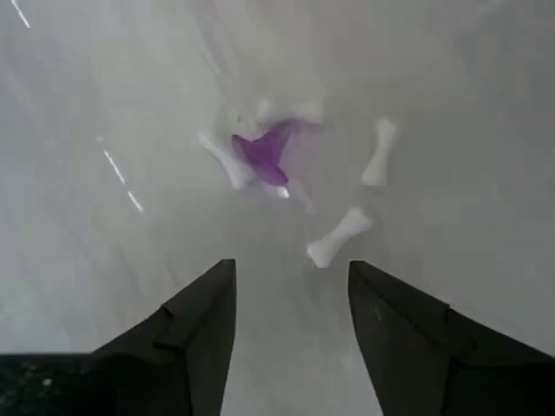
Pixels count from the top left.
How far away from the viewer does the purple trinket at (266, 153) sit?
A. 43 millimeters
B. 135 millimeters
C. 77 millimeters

B.

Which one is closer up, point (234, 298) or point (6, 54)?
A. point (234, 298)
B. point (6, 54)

A.

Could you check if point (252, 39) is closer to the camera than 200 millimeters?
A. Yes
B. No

A.

